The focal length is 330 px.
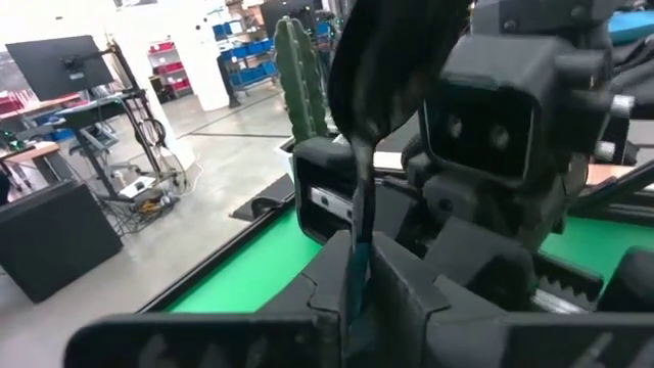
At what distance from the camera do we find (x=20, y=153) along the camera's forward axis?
2159mm

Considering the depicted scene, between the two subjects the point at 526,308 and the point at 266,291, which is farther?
the point at 266,291

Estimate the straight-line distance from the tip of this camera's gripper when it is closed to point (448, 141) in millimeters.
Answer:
73

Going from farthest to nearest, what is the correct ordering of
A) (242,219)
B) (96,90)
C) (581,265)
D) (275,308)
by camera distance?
(96,90)
(242,219)
(581,265)
(275,308)

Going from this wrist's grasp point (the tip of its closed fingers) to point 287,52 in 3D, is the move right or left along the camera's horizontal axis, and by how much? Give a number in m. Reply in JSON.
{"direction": "left", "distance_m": 0.080}

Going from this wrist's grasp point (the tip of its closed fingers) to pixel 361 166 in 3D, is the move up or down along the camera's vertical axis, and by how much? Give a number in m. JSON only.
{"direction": "up", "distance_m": 0.025}

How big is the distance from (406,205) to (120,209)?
3.34 metres

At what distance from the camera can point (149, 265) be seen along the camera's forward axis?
2.15 meters

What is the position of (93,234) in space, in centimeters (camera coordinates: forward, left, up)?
(223.7, 161.4, -32.2)

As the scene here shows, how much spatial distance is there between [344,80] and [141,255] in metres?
2.60

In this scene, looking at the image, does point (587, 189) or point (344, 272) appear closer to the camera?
point (344, 272)

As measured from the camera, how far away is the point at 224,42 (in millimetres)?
5298

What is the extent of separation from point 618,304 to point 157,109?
11.706 ft

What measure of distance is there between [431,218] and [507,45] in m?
0.08

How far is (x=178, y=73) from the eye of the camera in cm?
559.5

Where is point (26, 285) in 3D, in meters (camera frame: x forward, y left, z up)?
(2.000, 1.854, -0.600)

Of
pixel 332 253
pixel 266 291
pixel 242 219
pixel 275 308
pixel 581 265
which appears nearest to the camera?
pixel 275 308

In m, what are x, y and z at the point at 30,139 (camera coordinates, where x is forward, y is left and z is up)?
(2.473, 2.264, 0.360)

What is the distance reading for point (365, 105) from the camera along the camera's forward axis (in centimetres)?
9.3

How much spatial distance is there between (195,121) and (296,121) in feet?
17.15

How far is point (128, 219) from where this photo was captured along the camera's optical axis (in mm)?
2775

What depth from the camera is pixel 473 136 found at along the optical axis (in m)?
0.14

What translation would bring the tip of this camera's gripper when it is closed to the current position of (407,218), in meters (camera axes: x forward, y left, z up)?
(0.050, -0.027, 0.004)

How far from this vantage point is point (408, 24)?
0.276 ft

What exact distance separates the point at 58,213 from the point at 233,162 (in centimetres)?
164.8

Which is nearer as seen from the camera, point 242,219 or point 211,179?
point 242,219

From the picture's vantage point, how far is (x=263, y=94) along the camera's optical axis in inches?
230.75
